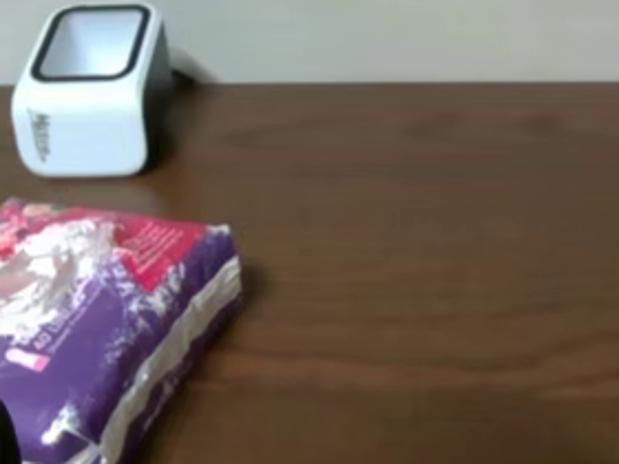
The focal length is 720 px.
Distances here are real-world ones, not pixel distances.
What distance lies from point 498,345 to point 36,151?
322 millimetres

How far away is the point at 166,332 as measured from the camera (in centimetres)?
29.6

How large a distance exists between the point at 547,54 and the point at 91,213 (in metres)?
0.395

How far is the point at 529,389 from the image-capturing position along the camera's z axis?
30.9 cm

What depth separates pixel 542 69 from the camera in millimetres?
575

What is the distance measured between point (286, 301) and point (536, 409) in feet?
0.445

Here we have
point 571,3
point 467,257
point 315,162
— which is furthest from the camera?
point 571,3

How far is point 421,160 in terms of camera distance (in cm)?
48.1

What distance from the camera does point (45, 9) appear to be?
1.945 ft

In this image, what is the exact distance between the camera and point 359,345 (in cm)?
34.0

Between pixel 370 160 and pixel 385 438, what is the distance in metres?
0.233

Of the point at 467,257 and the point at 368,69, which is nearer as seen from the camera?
the point at 467,257

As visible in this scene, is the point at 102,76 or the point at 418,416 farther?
the point at 102,76

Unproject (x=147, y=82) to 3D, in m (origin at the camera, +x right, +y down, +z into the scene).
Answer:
(-0.104, -0.097, 0.470)

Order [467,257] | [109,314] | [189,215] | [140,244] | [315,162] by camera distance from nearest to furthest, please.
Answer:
[109,314], [140,244], [467,257], [189,215], [315,162]

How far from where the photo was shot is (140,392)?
283mm

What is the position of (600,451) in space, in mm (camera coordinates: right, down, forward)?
(115, 87, 280)

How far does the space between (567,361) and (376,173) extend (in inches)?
7.64

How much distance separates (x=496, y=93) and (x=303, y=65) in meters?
0.160

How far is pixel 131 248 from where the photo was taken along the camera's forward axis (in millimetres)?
311

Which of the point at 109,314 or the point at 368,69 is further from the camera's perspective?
the point at 368,69

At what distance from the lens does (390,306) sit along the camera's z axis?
1.187ft

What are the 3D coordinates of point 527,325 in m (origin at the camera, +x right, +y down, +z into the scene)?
(0.105, 0.045, 0.341)
